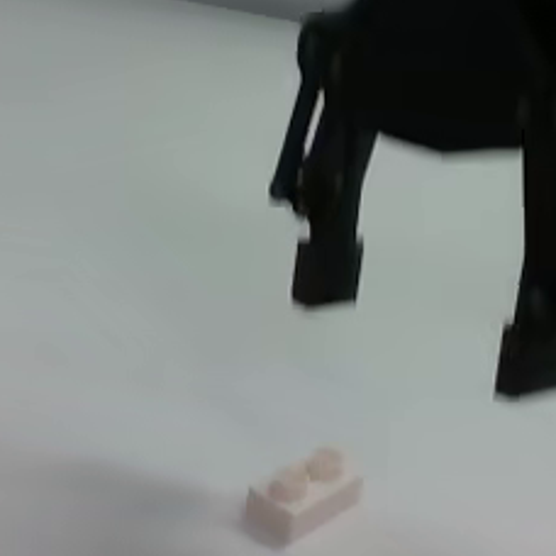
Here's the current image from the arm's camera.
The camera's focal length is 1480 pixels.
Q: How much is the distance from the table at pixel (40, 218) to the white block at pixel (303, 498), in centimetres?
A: 19
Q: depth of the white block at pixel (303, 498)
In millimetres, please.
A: 389
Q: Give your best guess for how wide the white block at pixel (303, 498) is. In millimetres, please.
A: 17
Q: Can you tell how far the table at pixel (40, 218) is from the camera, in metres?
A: 0.55
